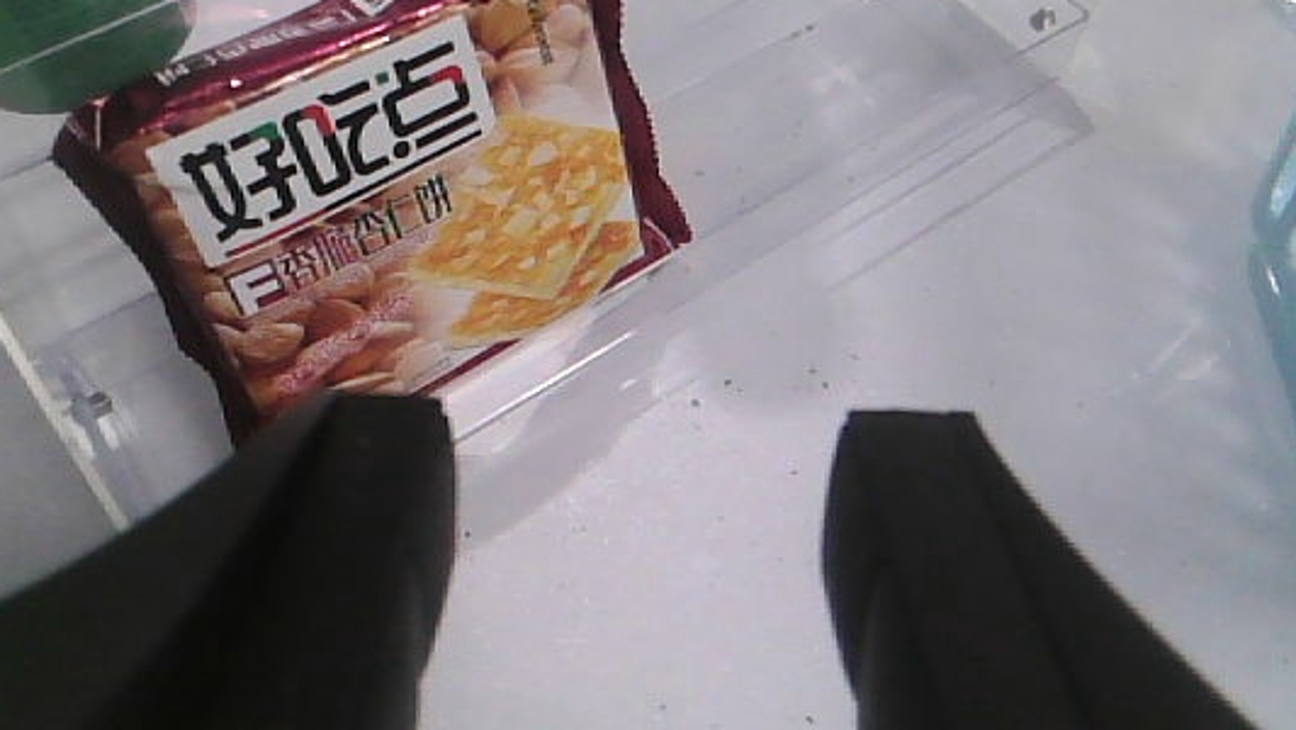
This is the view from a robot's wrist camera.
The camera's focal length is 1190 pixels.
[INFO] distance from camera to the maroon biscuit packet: 301 mm
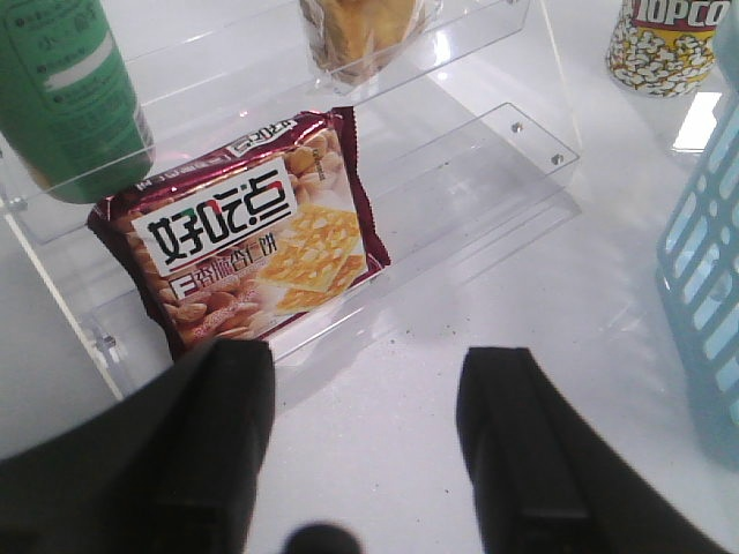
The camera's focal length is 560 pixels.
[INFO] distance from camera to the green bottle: 260 mm
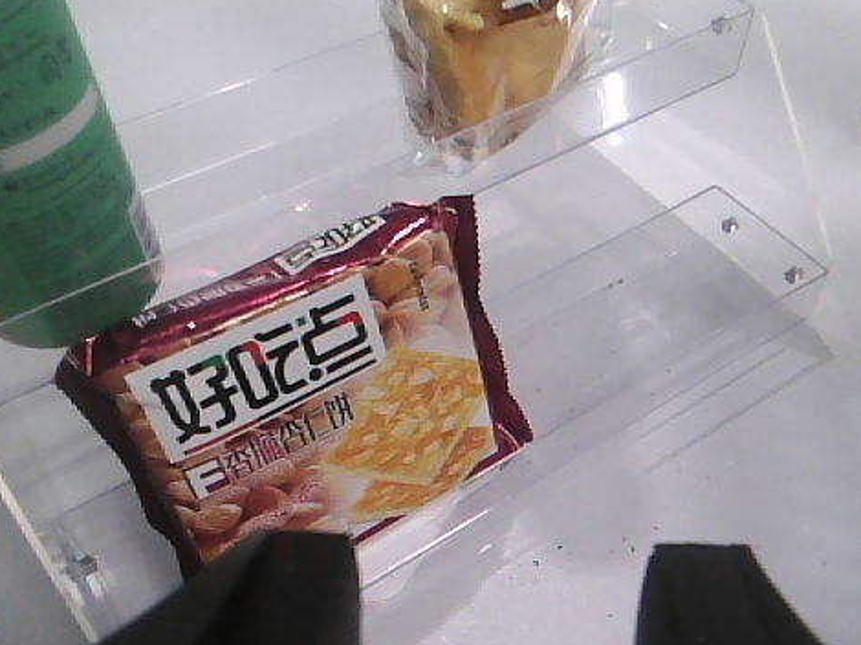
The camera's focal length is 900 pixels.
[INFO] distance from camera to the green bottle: 263 mm
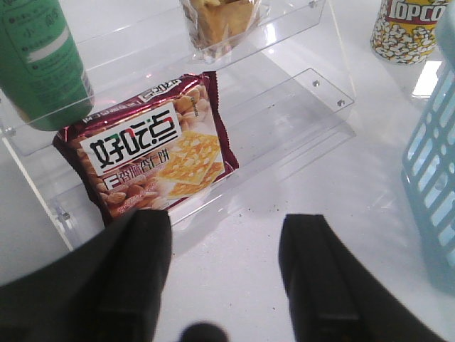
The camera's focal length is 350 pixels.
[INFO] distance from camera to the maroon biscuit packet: 304 mm
